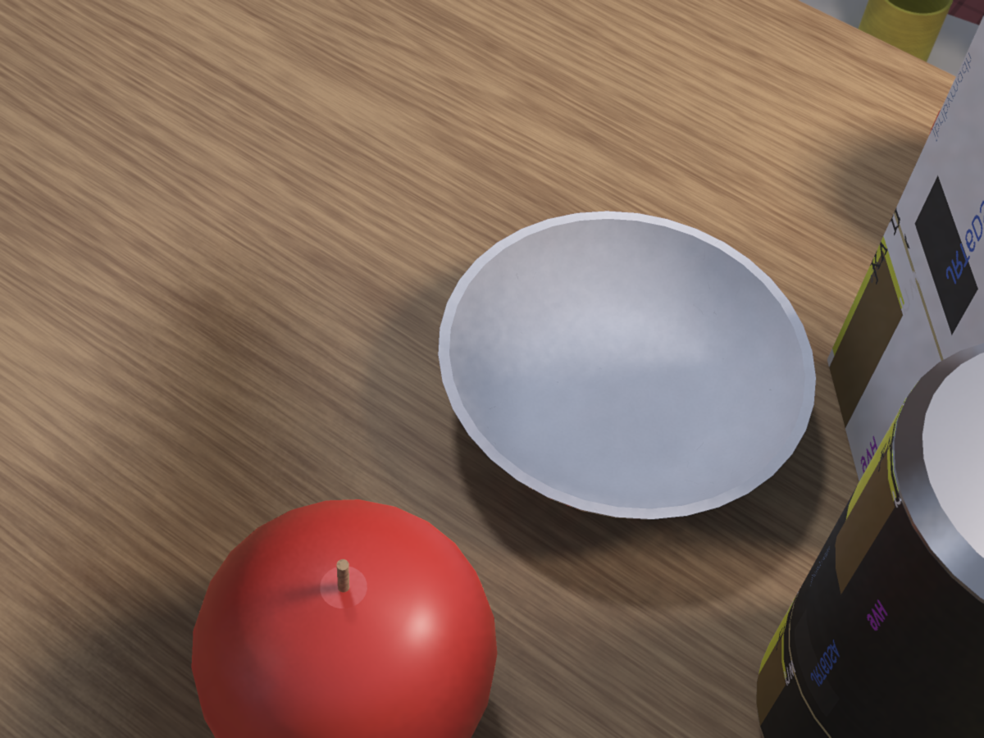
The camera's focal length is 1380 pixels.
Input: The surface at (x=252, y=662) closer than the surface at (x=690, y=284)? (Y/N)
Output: Y
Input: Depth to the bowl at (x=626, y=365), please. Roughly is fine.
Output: Its depth is about 41 centimetres.
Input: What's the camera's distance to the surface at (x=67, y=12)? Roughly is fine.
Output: Depth: 48 centimetres.
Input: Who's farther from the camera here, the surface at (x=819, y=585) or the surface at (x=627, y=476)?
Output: It's the surface at (x=627, y=476).
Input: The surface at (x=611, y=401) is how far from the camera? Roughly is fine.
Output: Depth: 40 centimetres.
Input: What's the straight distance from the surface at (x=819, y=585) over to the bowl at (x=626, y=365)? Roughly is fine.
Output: I'd say 12 centimetres.
